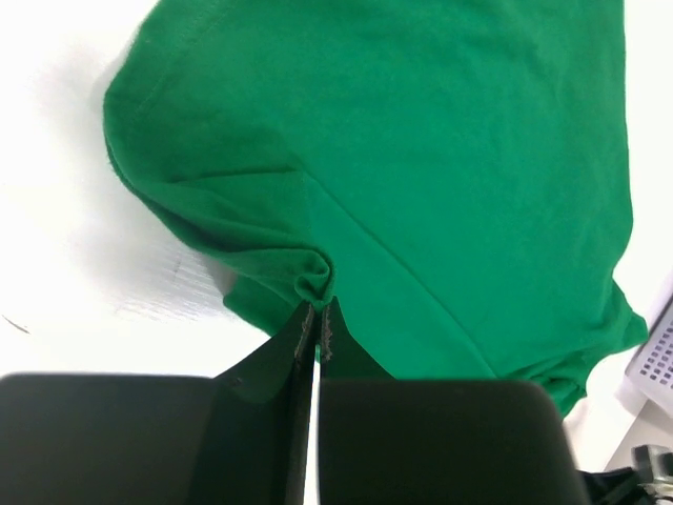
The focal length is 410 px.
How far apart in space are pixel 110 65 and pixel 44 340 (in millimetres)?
119

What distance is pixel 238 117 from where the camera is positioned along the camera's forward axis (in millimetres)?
188

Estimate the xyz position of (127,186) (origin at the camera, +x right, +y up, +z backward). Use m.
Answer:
(-0.088, 0.029, -0.173)

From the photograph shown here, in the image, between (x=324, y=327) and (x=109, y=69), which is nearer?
(x=324, y=327)

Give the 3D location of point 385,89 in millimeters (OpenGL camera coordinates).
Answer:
(26, 90, -223)

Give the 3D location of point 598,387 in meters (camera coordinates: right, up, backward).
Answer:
(0.374, -0.187, -0.582)

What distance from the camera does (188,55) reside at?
170mm

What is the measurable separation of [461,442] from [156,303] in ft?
0.637

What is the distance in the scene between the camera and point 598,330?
0.440 metres

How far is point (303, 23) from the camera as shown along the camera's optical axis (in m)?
0.189

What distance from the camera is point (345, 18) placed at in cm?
19.9

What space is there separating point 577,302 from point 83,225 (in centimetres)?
42.5

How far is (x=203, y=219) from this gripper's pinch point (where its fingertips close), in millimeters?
70

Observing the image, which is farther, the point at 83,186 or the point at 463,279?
the point at 463,279

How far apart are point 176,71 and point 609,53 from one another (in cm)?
32.1

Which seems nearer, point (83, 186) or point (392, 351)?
point (83, 186)

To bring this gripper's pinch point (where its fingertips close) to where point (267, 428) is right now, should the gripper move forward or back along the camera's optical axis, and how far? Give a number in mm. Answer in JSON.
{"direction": "back", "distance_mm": 101}

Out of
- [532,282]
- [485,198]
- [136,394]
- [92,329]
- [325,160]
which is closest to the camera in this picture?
[136,394]

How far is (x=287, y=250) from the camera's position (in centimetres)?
18.2

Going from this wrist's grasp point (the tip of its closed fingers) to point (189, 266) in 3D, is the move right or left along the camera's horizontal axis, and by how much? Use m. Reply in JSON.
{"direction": "left", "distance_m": 0.066}

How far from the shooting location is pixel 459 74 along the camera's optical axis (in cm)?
24.5

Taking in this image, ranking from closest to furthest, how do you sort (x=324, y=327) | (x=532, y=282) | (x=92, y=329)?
(x=324, y=327) → (x=92, y=329) → (x=532, y=282)

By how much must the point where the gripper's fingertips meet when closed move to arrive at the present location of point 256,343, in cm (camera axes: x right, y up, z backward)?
(-4.0, -3.4, -8.9)

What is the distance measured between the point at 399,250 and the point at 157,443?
0.799 ft

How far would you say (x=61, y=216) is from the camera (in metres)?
0.166

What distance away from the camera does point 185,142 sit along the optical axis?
181mm

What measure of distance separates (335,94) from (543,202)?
212 millimetres
